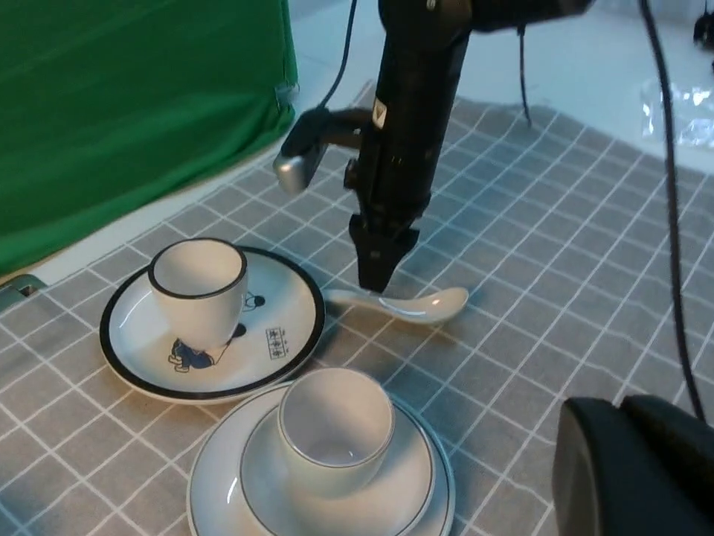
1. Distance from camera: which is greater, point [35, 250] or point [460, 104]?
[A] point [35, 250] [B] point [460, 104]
B
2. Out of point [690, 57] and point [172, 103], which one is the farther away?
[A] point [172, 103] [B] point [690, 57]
B
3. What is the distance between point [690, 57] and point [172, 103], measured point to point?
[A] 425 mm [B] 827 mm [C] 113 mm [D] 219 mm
B
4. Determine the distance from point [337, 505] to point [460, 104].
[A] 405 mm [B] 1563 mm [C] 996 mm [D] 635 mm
D
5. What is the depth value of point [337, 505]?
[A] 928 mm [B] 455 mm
B
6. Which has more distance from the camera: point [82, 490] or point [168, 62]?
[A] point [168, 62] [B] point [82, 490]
A
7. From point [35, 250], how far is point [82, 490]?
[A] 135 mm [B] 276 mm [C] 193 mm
B
